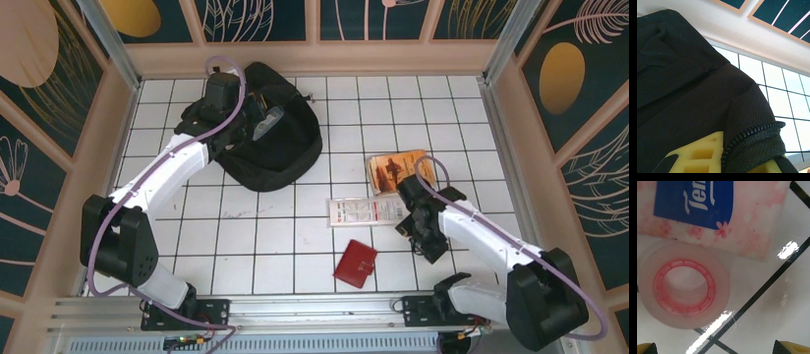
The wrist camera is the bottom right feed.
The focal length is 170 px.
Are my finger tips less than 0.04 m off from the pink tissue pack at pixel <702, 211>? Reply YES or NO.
NO
